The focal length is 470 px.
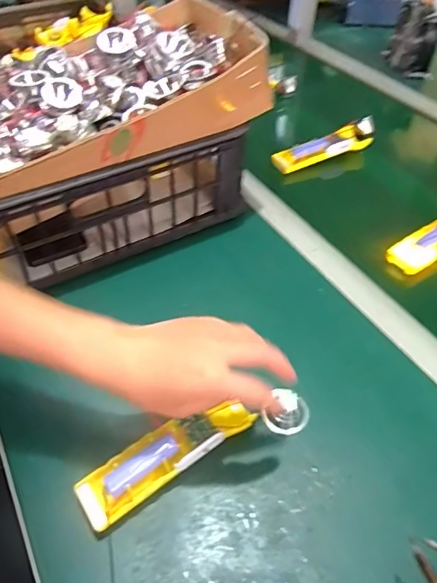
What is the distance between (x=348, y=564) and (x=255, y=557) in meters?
0.073

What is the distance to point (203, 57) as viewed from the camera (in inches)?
21.52

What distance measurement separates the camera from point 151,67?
54.3 centimetres

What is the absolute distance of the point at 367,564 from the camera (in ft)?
1.285

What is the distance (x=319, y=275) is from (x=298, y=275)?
25 mm

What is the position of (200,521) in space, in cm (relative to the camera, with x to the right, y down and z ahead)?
(-1.5, 18.7, 40.1)

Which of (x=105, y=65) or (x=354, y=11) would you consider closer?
(x=105, y=65)

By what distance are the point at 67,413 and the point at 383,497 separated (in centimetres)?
30.1

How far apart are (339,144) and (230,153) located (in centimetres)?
24.1

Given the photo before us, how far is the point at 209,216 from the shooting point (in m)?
0.638

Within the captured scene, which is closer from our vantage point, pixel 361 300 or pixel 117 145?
pixel 117 145

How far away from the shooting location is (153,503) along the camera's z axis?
0.408 meters

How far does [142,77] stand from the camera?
0.557 meters

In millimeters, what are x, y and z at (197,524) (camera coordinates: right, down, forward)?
(-18, 189, 400)

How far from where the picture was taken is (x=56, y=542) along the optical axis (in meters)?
0.398

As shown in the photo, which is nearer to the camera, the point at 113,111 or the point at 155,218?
the point at 113,111

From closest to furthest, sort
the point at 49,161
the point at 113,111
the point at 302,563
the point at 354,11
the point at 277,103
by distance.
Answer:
1. the point at 302,563
2. the point at 49,161
3. the point at 113,111
4. the point at 277,103
5. the point at 354,11

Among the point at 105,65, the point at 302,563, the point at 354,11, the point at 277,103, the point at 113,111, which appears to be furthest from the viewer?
the point at 354,11

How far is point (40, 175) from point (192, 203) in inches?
8.83

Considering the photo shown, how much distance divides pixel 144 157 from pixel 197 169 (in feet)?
0.262

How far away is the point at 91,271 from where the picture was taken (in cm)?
57.2

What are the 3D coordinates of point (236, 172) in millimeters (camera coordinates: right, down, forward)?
(24, -160, 625)

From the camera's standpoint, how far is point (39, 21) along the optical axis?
0.834 metres
